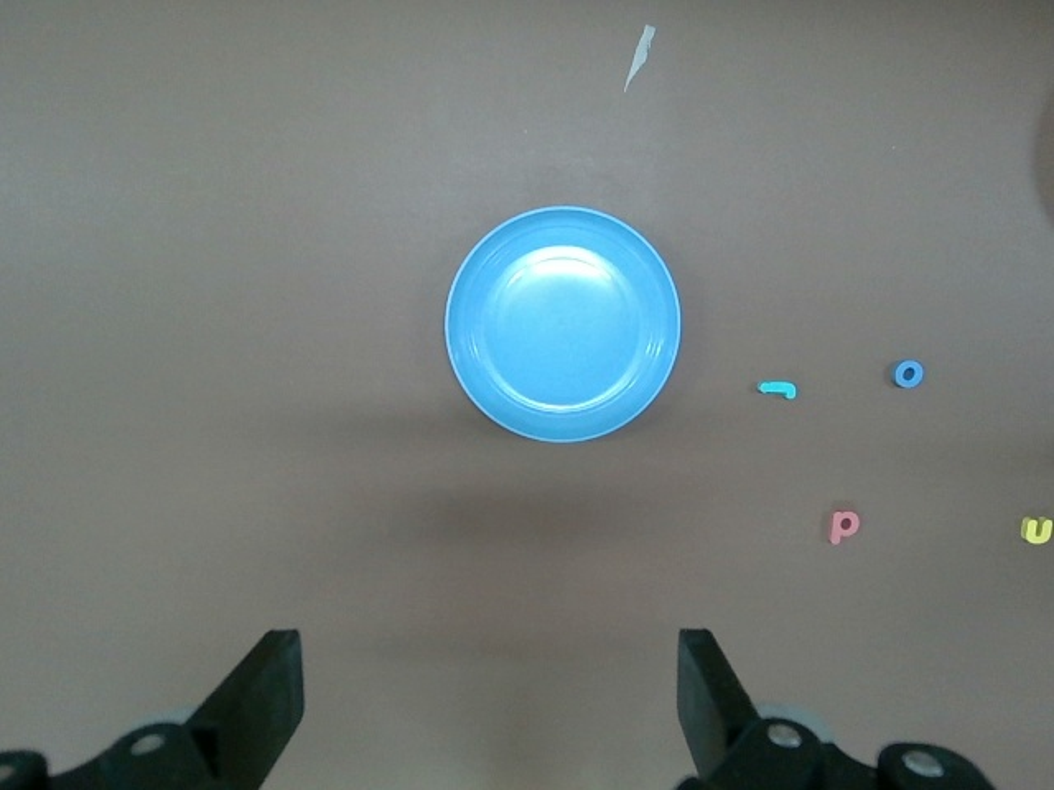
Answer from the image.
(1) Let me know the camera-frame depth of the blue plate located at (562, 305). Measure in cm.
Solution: 54.6 cm.
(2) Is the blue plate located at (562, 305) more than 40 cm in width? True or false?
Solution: False.
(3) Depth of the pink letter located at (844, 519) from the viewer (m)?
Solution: 0.591 m.
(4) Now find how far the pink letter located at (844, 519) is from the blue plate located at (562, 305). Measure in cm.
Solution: 33.0 cm.
